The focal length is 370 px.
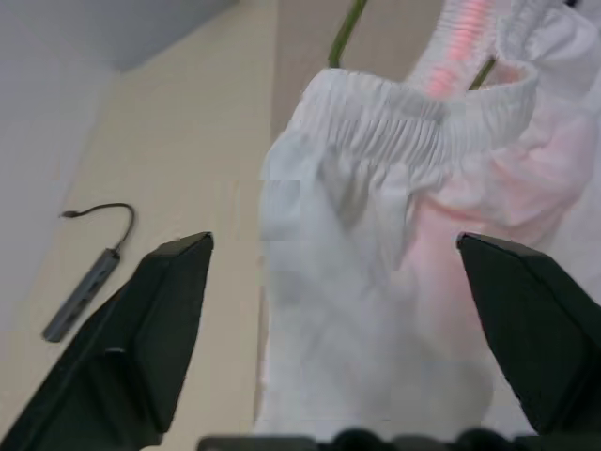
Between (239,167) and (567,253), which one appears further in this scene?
(239,167)

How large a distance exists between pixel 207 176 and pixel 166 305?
377mm

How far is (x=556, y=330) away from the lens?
0.220 feet

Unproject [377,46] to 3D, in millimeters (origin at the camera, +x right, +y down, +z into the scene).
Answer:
(81, -187, 383)

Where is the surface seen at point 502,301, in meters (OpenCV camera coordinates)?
(0.047, 0.018, 0.085)

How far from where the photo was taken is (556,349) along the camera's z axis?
0.07m

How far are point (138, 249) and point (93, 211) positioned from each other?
0.535ft

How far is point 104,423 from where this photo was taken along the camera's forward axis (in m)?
0.06

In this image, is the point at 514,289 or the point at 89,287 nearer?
the point at 514,289

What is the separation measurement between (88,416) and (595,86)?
286 millimetres

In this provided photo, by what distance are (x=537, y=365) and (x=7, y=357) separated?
1.984 ft

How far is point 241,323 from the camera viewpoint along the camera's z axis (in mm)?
302

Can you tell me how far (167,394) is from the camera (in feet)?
0.24

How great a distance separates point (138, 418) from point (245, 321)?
0.775ft

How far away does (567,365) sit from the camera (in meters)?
0.06

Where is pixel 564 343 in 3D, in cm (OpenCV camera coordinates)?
(4.7, 2.1, 6.5)

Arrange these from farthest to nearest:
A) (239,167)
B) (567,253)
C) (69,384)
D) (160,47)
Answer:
1. (160,47)
2. (239,167)
3. (567,253)
4. (69,384)

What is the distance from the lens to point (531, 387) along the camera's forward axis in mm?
74

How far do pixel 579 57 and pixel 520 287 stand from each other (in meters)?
0.22

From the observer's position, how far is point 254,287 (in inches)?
12.32

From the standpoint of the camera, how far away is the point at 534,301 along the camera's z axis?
0.07m

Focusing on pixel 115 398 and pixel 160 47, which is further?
pixel 160 47

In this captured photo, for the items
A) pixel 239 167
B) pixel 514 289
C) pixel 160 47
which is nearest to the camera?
pixel 514 289
